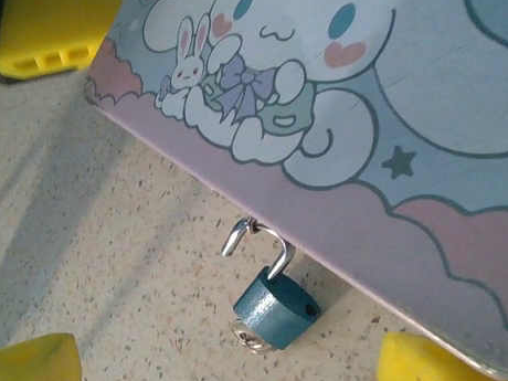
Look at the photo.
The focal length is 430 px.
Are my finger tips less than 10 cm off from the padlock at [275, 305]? Yes
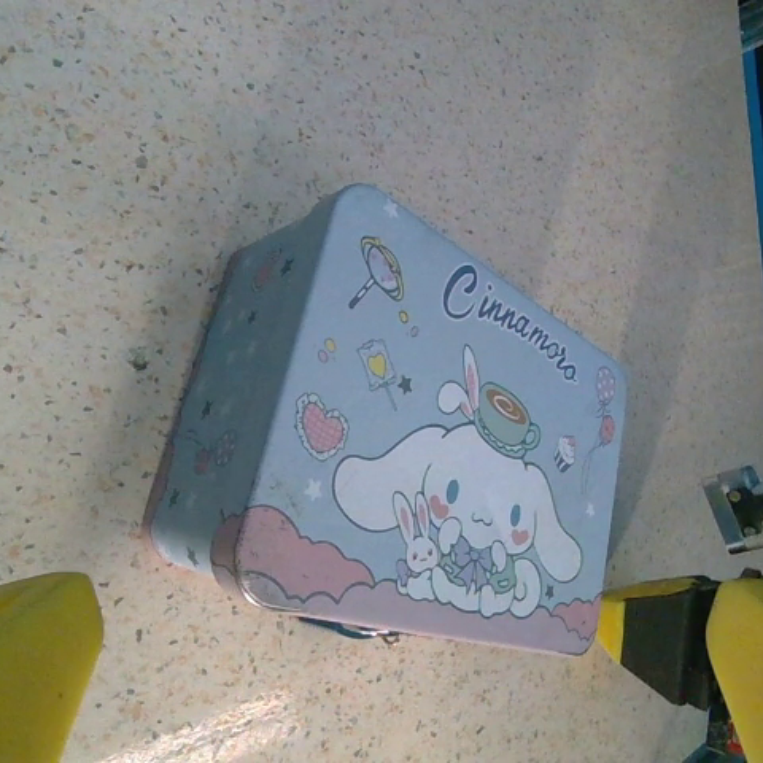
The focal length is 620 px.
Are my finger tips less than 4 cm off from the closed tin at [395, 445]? No
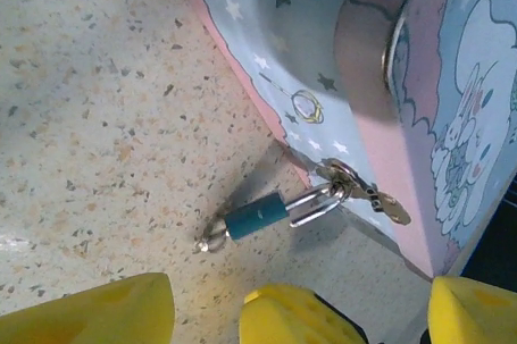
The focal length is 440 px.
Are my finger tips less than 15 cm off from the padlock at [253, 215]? Yes
